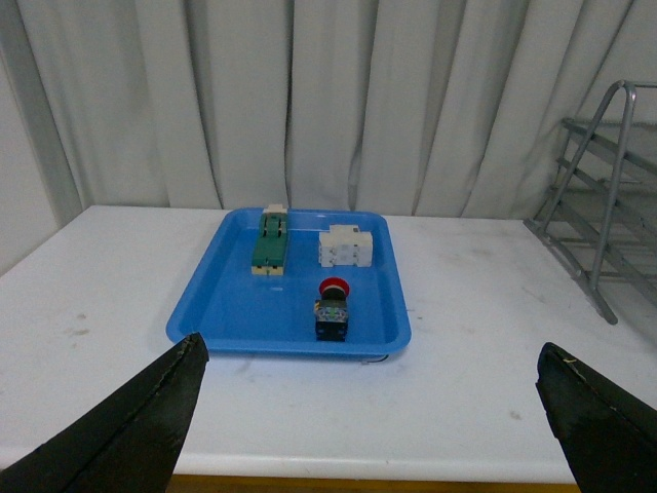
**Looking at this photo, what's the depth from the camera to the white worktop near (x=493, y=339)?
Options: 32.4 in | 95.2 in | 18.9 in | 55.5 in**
18.9 in

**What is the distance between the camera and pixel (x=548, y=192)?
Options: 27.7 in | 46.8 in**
27.7 in

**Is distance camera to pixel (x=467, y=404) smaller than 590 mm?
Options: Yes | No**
Yes

